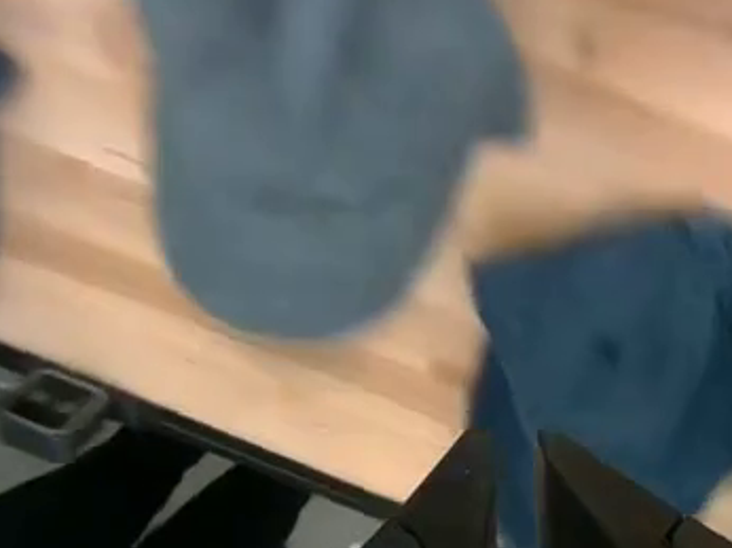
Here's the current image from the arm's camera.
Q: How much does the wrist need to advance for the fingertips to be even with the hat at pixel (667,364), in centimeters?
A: 23.6
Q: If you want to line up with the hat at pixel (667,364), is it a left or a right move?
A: right
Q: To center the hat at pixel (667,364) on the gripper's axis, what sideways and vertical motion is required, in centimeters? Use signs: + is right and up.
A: [9.6, -7.5]
